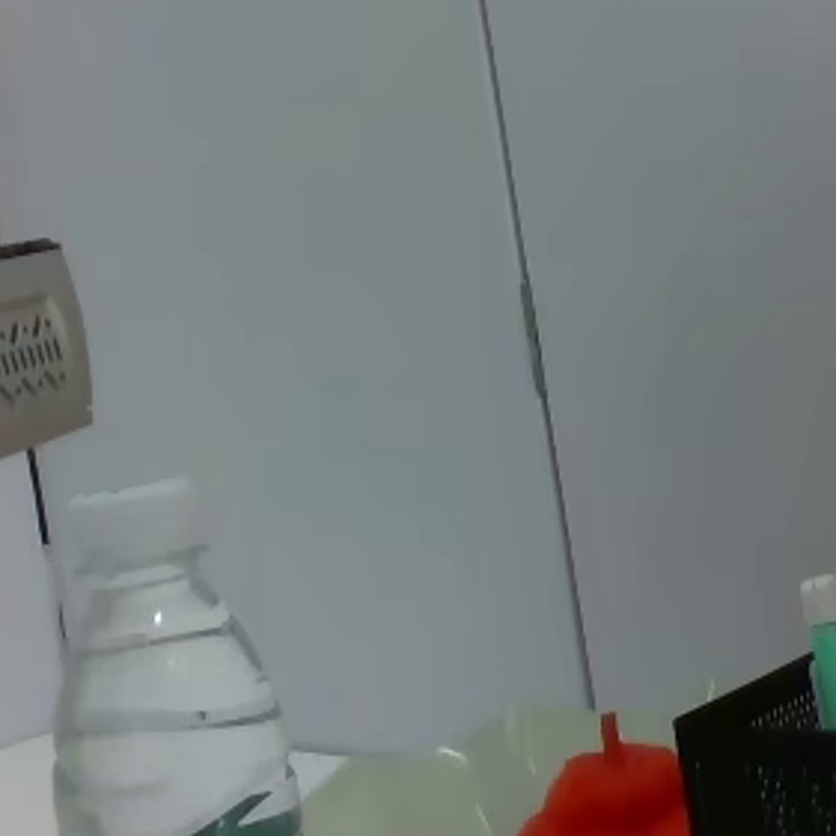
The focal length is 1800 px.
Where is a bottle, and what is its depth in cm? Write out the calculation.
Position in the image: (179, 816)
Endpoints: (54, 776), (286, 743)
Apparent size = √((286 - 54)² + (776 - 743)²) = 234 px
Actual size ≈ 5.9 cm
Distance from the camera = focal length × actual size / apparent size = 1800 × 5.9 / 234 = 45.4 cm
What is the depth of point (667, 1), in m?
0.668
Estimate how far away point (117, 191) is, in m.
0.937
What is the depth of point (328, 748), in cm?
88.3
